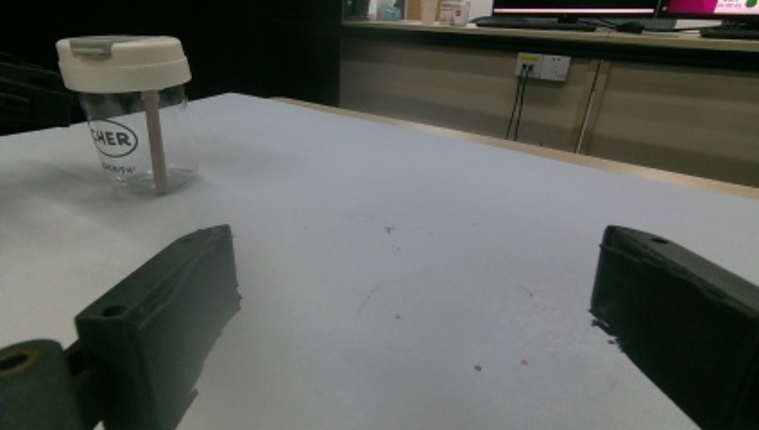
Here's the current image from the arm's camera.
Can I get the width of the printed logo located at column 115, row 138?
Answer: About 1.3 in.
Looking at this photo, what's the depth of the printed logo located at column 115, row 138?
Answer: About 11.2 in.
What distance is there between the cup located at column 124, row 72 and the printed logo located at column 115, row 138?
Answer: About 2.0 in.
